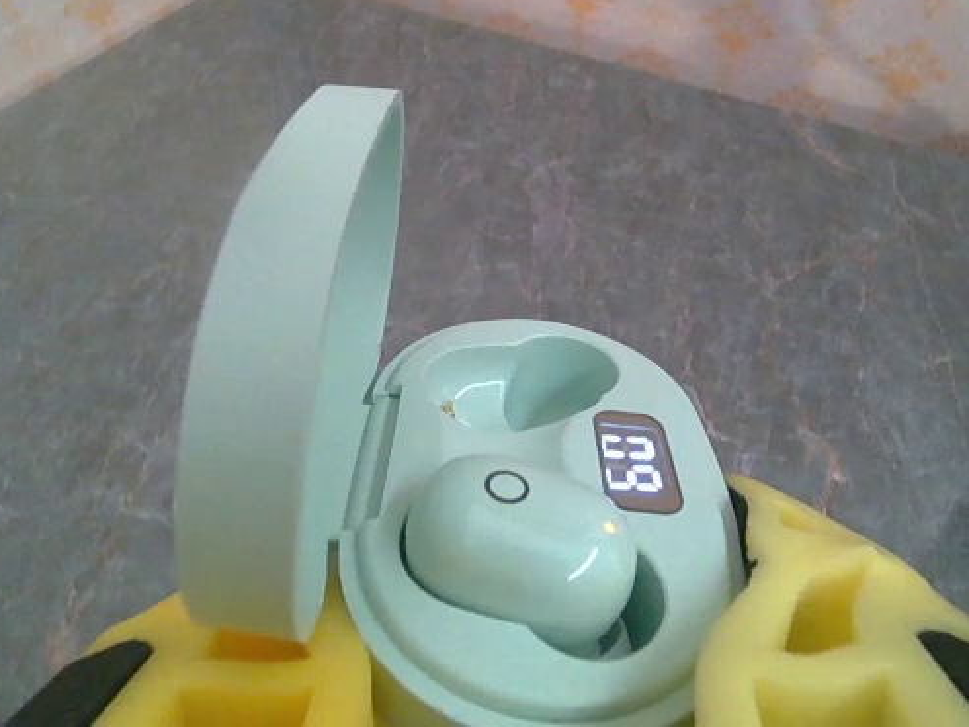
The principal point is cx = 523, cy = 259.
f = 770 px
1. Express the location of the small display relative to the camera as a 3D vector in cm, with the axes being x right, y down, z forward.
(1.2, 2.1, 8.3)
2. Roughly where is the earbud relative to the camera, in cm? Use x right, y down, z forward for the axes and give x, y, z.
(-0.1, 2.4, 6.6)
